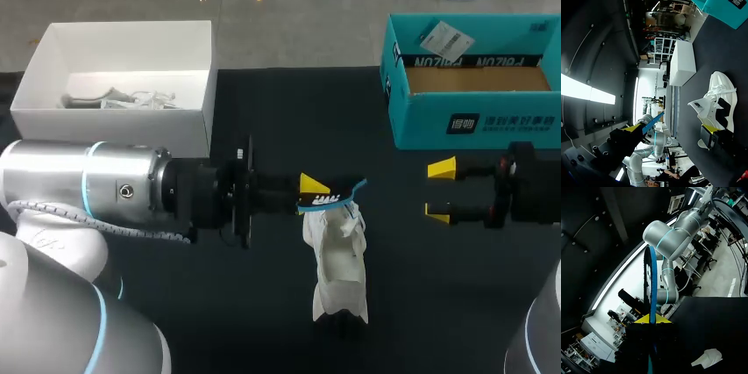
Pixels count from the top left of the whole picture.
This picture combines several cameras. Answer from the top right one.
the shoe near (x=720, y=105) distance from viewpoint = 18.7 cm.
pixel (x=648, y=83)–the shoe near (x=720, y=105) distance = 499.6 cm.
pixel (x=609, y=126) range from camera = 287.6 cm.
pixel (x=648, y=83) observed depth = 510.2 cm.
